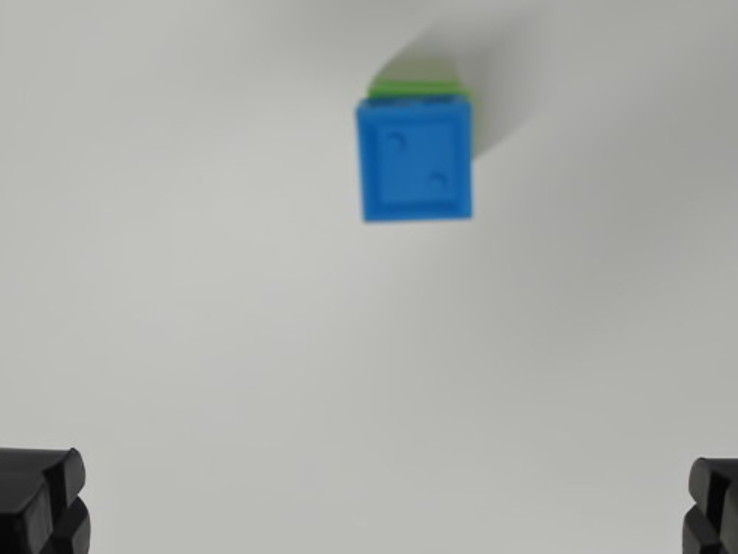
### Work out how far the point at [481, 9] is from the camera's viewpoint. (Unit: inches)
17.0 in

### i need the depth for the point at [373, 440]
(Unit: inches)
20.7 in

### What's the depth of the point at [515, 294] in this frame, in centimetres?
48.4 cm

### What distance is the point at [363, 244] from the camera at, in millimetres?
480 mm

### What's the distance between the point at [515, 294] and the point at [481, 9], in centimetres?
17.5 cm

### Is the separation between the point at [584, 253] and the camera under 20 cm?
No

